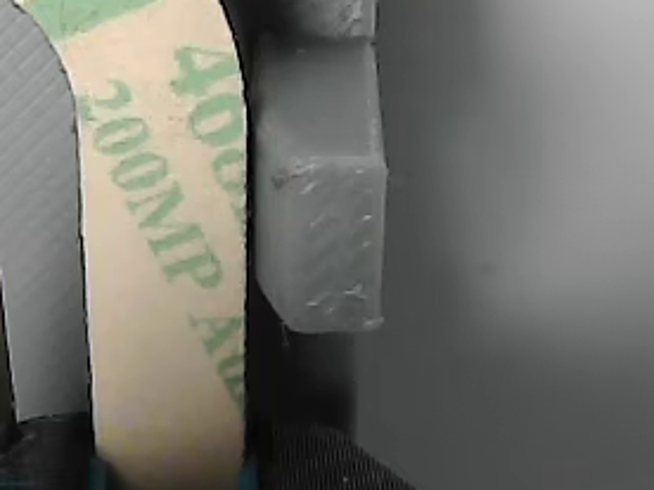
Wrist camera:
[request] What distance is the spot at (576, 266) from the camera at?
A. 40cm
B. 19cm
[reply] B.
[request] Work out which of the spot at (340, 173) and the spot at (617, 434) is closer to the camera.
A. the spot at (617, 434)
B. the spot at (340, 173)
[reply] B.
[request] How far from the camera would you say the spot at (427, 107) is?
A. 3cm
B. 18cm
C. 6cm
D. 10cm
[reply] B.
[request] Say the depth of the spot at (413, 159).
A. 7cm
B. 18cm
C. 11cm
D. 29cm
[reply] B.
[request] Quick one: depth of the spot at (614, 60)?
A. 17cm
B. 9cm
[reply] A.
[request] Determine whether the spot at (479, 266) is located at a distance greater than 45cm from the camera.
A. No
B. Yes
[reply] A.
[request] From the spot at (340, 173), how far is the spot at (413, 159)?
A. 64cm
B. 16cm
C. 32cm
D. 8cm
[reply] D.
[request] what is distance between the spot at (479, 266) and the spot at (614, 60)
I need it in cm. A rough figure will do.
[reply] 3cm.
